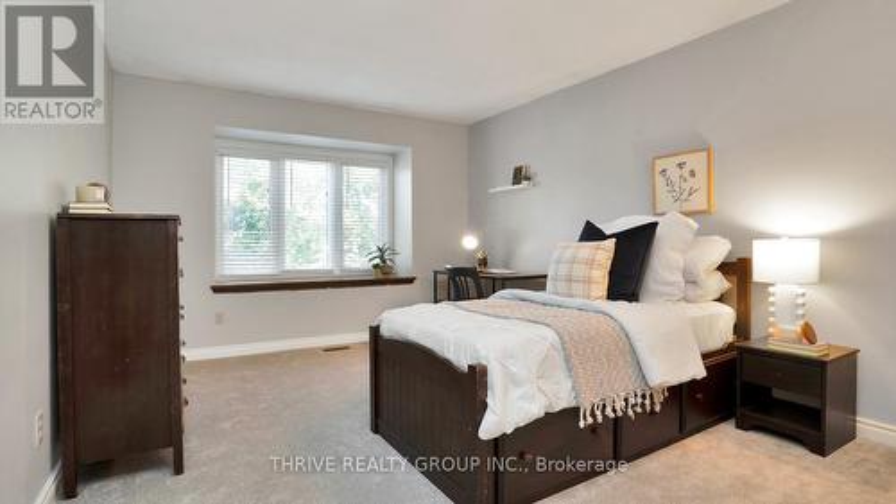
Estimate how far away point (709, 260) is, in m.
2.88
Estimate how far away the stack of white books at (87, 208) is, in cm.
212.1
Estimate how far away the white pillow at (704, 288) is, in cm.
288.7
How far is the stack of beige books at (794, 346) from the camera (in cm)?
245.5
